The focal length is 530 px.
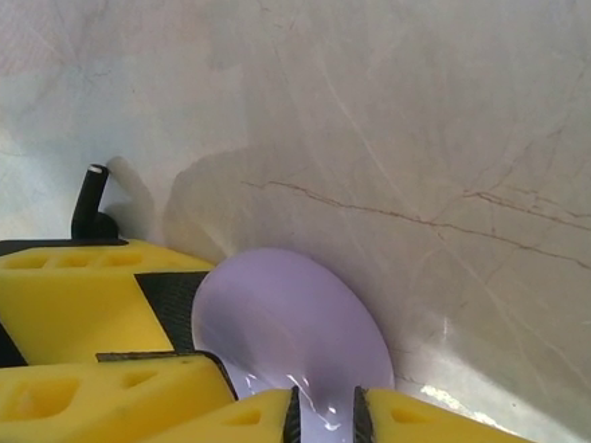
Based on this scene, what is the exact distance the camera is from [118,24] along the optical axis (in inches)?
5.08

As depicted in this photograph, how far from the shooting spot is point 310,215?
10.9 centimetres

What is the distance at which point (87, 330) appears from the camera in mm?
136

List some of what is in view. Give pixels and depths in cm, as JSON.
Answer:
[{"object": "black earbud", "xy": [92, 199], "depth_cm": 16.0}]

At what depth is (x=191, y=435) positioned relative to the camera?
7.2 cm

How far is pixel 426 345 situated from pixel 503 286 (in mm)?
23

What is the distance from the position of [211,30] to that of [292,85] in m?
0.023

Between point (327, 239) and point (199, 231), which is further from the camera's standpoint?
point (199, 231)

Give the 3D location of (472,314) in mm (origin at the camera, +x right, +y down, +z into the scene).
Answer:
(31, 16, 91)

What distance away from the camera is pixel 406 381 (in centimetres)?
10.8

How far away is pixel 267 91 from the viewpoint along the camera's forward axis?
0.103 m

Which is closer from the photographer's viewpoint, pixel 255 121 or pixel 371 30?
pixel 371 30

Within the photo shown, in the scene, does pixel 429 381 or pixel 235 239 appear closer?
pixel 429 381

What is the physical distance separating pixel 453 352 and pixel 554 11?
6.0cm

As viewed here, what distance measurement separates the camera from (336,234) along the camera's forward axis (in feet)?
0.346

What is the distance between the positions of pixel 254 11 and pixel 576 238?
6.8cm

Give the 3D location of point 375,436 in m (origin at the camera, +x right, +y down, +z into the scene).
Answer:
(0.011, 0.029, 0.070)

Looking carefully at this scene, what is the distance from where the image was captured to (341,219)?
0.338 ft
